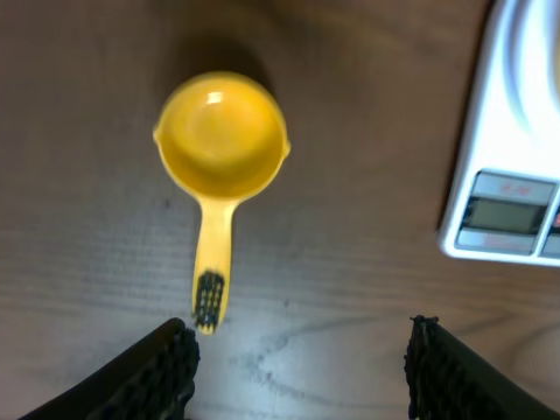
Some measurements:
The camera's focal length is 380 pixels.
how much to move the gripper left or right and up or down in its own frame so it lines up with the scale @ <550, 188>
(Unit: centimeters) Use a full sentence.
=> To line the gripper up with the scale @ <550, 188> in its own frame, it should move 16.7 centimeters right and 2.8 centimeters down.
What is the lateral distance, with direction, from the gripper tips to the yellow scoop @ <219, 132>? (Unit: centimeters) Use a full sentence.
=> The side offset from the fingertips to the yellow scoop @ <219, 132> works out to 5.0 centimeters left.
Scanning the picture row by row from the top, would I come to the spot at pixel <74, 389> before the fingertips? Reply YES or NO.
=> NO.
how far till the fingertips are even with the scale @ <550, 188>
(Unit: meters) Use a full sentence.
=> Along the gripper's pointing direction, the scale @ <550, 188> lies ahead of the fingertips by 0.168 meters.
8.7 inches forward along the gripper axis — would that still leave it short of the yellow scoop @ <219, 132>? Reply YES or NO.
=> NO.
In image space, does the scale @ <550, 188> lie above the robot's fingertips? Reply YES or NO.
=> YES.
